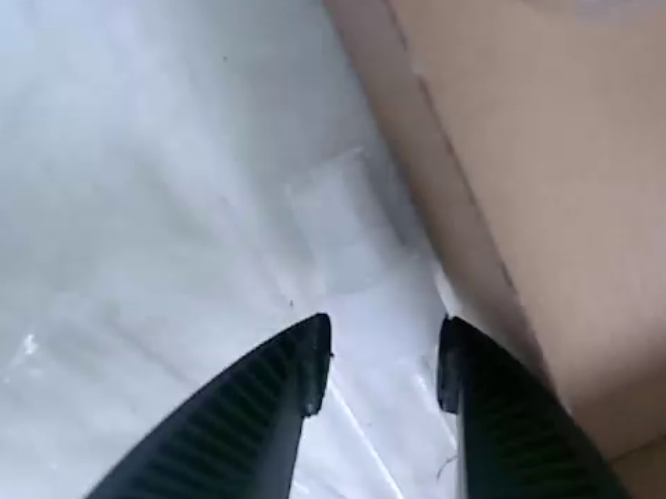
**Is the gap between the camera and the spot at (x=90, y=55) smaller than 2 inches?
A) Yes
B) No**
B) No

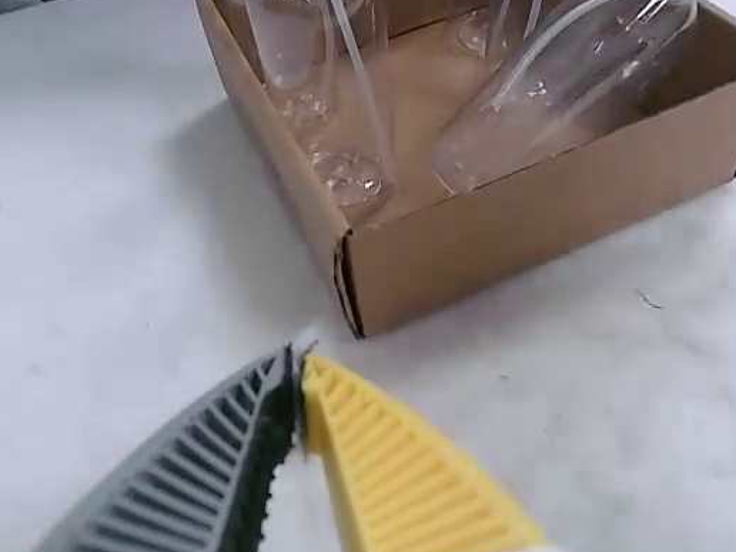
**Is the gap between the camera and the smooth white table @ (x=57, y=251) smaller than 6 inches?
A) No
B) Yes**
A) No

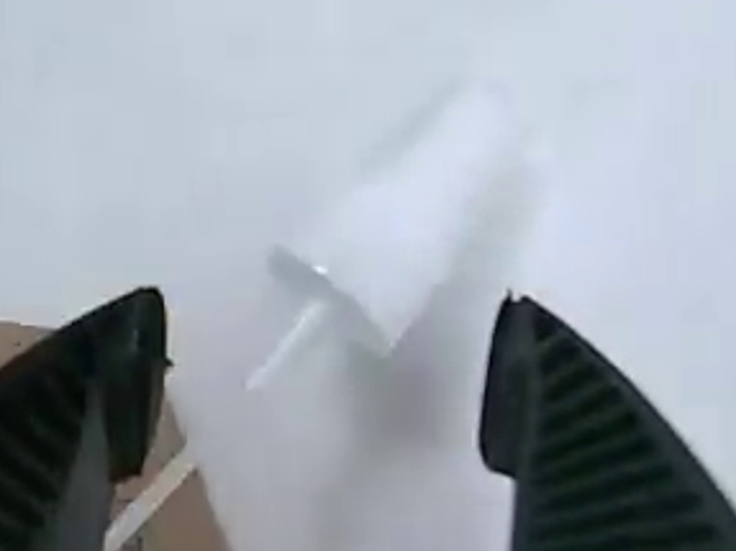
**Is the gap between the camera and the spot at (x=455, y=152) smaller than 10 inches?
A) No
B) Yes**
B) Yes

